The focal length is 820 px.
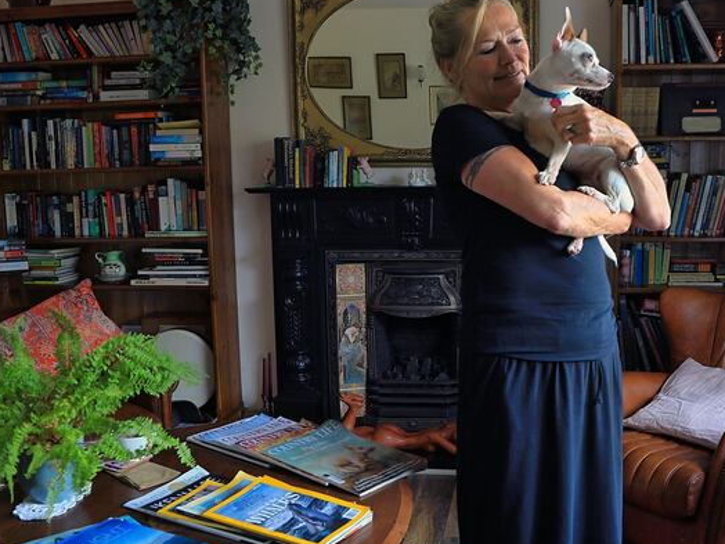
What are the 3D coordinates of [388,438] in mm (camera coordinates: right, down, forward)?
(111, 724, 3575)

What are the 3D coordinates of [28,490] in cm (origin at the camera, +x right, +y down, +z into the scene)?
(-66, 43, 160)

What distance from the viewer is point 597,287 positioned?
1411mm

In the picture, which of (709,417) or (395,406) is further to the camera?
(395,406)

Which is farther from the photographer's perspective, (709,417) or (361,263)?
(361,263)

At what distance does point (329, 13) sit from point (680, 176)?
1.72m

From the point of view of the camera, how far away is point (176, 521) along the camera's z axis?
4.95 ft

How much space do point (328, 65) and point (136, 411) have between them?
183 cm

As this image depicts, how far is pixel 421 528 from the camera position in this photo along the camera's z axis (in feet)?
9.77

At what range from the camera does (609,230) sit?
55.2 inches

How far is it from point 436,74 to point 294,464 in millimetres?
2483

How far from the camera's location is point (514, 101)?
4.76 feet

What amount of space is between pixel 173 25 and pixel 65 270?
1316 mm

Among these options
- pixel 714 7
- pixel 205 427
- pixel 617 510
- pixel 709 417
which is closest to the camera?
pixel 617 510

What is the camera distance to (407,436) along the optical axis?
362cm

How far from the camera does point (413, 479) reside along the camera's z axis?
349 centimetres

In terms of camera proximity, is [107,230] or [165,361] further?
[107,230]

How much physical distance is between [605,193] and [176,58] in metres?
2.53

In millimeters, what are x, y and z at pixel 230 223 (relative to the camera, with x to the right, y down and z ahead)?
(-638, -234, 3938)

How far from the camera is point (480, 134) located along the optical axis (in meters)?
1.35

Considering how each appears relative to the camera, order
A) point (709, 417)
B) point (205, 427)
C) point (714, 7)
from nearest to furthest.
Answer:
point (205, 427) < point (709, 417) < point (714, 7)

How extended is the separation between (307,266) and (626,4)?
5.81 ft

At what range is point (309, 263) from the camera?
3.76 metres
